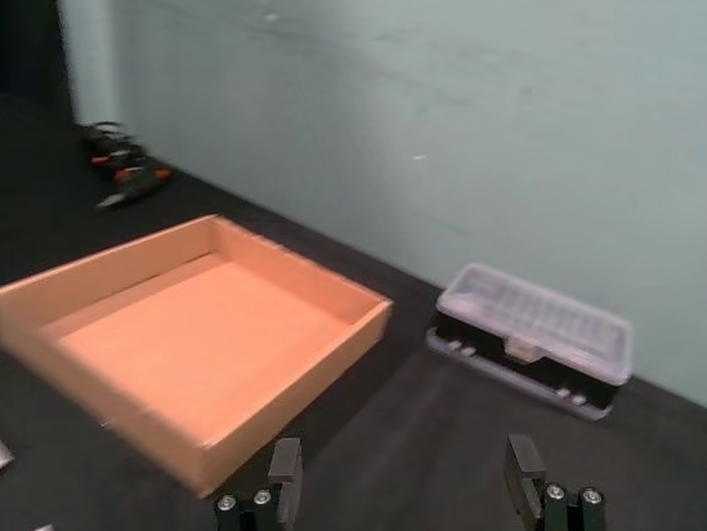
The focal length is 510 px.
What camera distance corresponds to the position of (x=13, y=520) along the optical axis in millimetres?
253

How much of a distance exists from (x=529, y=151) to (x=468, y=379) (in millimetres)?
411

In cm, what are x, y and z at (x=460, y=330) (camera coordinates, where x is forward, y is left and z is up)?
(41.8, -8.9, -5.4)

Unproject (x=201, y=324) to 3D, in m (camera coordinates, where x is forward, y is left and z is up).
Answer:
(0.408, 0.122, -0.047)

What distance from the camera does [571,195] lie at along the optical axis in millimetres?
690

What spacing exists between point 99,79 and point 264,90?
1.458 feet

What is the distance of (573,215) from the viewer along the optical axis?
69.7cm

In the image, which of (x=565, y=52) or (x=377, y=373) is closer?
(x=377, y=373)

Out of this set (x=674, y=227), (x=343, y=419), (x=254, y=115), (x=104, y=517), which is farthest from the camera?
(x=254, y=115)

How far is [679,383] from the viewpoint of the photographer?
2.289 feet

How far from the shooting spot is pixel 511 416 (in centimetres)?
38.4

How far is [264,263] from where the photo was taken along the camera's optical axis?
474mm

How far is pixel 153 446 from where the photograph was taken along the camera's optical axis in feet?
0.95

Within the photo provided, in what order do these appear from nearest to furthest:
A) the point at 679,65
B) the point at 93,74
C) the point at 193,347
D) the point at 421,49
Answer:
1. the point at 193,347
2. the point at 679,65
3. the point at 421,49
4. the point at 93,74

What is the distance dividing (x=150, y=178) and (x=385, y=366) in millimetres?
368

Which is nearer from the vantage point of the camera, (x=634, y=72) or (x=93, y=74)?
(x=634, y=72)

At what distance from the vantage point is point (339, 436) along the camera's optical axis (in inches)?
13.28

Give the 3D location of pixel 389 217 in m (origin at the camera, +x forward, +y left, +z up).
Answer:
(0.862, -0.061, 0.081)

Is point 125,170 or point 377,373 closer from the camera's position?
point 377,373

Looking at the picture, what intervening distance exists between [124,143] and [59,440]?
1.329 ft

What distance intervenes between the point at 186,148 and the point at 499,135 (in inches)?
26.23

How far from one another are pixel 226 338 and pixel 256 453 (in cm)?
11.4

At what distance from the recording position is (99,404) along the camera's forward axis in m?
0.31
